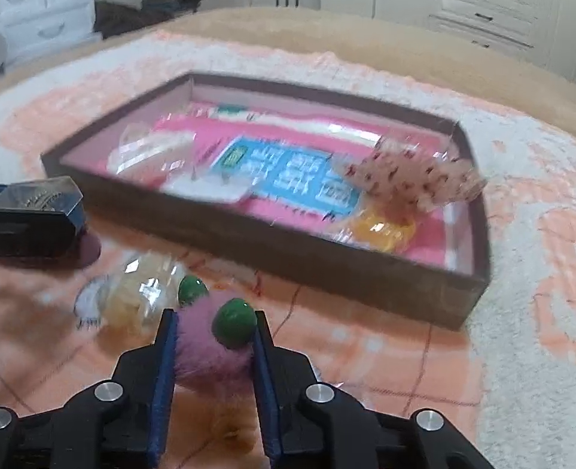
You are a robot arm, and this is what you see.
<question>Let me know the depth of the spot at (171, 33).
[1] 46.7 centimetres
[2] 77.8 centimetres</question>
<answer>2</answer>
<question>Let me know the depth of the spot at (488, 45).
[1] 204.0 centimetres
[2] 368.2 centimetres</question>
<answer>1</answer>
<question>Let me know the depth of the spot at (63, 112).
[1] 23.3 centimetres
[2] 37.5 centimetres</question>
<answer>2</answer>
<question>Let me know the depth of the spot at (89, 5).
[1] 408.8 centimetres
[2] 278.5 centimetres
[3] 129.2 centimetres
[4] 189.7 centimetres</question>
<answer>3</answer>
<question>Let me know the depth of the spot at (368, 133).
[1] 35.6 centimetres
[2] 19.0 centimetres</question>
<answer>1</answer>
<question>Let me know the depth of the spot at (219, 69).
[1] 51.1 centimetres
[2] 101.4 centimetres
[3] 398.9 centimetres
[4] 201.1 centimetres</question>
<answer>1</answer>
